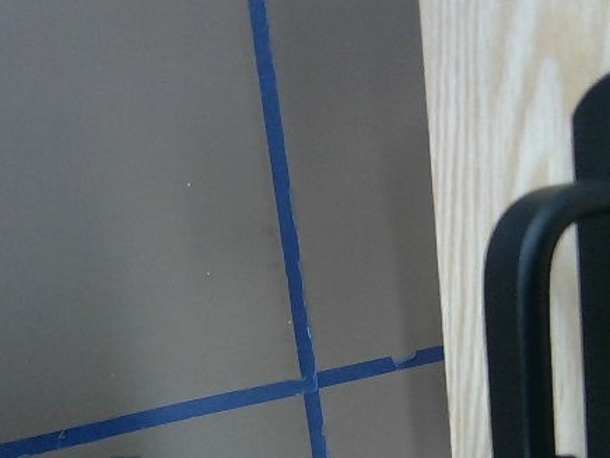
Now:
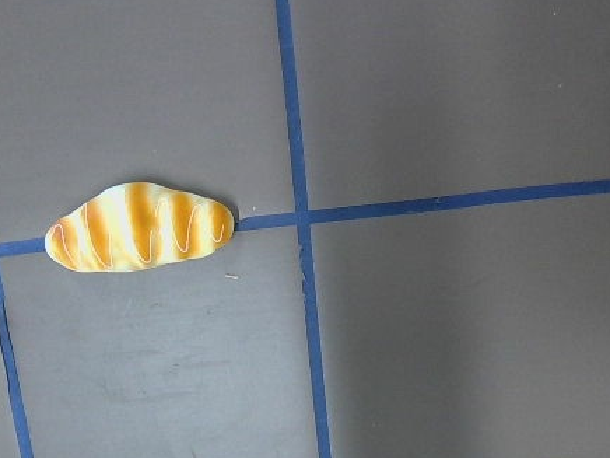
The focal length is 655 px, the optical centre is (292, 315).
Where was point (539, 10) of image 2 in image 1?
[167, 180]
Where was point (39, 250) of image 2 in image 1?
out of view
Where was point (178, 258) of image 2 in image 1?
out of view
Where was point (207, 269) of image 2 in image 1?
out of view
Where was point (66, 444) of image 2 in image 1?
out of view
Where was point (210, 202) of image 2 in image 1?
out of view
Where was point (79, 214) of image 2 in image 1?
out of view
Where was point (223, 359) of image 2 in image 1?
out of view
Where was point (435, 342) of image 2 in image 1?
out of view
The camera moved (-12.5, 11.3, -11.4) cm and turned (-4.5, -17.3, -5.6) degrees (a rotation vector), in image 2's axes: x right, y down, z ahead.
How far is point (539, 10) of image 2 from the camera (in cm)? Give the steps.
Match in image 1: (167, 180)
Lens distortion: small
Without the rotation = (167, 180) rotated by (4.5, 17.3, 5.6) degrees = (382, 124)
Parallax in x = 382 - 539 = -157 px
Pixels from centre = 382 - 292 = 90 px
Depth = (focal length · move right - pixels from centre · move ahead) / parallax = (655 · (-12.5) - 90 · (-11.4)) / (-157) = (-8187.5 - (-1026)) / (-157) = -7161.5 / (-157) = 45.6 cm
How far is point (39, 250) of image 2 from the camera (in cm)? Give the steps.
Match in image 1: out of view, so can't triangulate
Depth by eye ≈ 49.7 cm
